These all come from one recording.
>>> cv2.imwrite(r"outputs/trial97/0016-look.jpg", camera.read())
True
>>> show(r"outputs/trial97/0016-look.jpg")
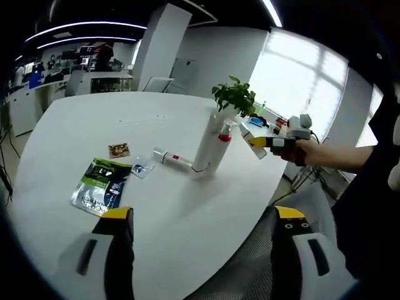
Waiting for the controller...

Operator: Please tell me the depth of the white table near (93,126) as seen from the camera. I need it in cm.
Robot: Around 38.7 centimetres.
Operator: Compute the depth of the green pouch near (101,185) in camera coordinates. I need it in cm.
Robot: Around 22.1 centimetres.
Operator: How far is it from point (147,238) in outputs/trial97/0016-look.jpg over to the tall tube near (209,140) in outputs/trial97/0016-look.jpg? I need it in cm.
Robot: Around 23.8 centimetres.
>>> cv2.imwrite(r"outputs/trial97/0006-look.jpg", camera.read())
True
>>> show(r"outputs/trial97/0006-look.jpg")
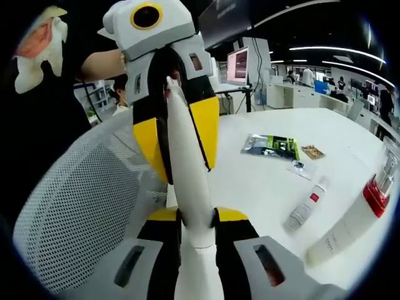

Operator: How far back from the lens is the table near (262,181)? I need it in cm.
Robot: Around 23.2 centimetres.
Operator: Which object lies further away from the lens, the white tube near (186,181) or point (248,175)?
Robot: Point (248,175).
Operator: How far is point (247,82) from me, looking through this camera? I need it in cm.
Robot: Around 62.7 centimetres.
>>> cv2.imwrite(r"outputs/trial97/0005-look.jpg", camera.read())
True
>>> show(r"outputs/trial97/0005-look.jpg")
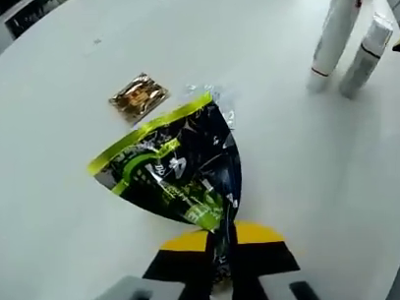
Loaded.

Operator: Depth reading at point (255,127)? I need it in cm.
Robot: Around 22.3 centimetres.
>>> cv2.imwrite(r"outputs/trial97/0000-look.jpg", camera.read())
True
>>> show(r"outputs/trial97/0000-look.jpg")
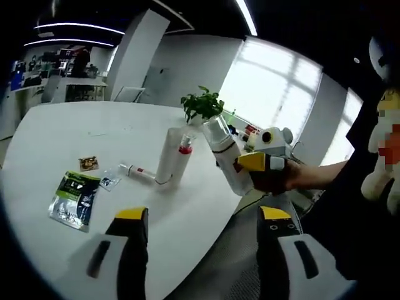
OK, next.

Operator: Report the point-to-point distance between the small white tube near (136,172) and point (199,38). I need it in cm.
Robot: Around 353.4 centimetres.
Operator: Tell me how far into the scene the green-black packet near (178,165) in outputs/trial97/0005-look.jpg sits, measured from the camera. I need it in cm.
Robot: Around 12.7 centimetres.
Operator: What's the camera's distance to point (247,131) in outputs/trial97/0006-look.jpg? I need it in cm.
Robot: Around 44.0 centimetres.
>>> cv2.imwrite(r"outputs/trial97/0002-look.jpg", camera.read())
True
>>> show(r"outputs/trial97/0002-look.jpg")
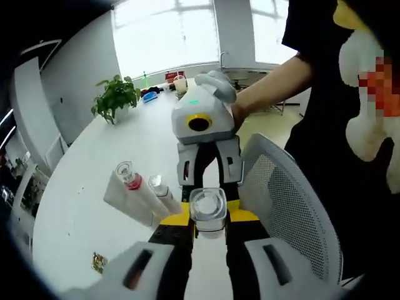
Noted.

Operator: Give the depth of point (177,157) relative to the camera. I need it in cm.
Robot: Around 47.5 centimetres.
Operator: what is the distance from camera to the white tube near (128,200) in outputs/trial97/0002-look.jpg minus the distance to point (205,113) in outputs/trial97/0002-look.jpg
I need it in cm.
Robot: Around 7.0 centimetres.
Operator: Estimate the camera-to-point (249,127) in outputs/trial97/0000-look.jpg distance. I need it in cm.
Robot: Around 144.3 centimetres.
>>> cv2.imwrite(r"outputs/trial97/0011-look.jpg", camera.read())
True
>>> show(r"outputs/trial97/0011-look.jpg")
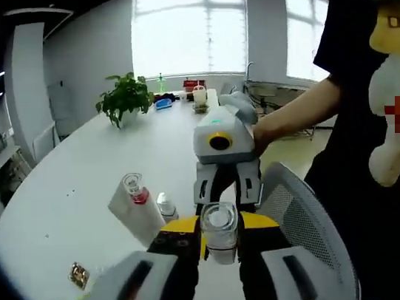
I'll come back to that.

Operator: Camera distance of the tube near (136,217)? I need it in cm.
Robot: Around 25.0 centimetres.
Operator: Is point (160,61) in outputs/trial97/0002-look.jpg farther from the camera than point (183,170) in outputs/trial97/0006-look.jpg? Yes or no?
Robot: Yes.
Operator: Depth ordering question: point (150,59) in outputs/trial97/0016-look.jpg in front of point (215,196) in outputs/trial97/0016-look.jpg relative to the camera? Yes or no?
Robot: No.
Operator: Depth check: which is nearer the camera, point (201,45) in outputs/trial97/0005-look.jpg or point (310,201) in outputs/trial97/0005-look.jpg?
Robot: Point (310,201) in outputs/trial97/0005-look.jpg.
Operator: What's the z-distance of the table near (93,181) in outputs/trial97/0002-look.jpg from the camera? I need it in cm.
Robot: Around 41.1 centimetres.
